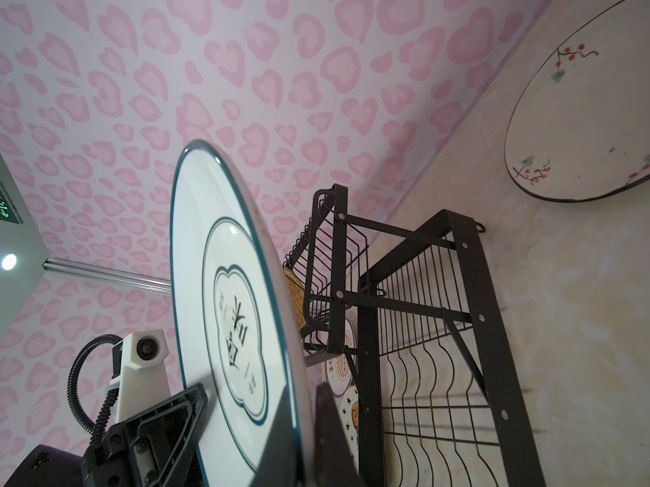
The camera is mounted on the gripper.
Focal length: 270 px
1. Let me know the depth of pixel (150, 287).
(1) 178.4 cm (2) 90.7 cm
2
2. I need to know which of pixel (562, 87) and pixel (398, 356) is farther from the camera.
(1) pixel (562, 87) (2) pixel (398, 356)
2
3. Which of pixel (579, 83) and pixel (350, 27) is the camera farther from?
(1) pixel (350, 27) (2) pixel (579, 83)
1
